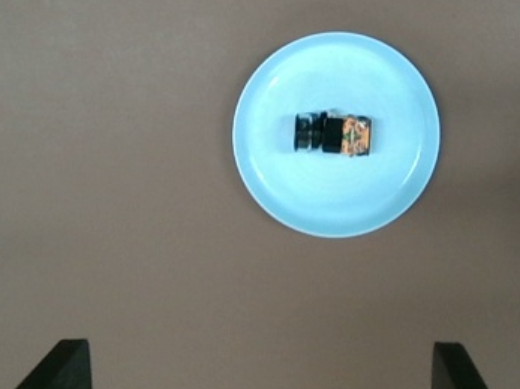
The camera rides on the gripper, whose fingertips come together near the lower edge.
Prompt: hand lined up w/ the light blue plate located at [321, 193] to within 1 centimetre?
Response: no

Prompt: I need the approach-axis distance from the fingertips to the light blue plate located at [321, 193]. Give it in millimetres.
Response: approximately 379 millimetres

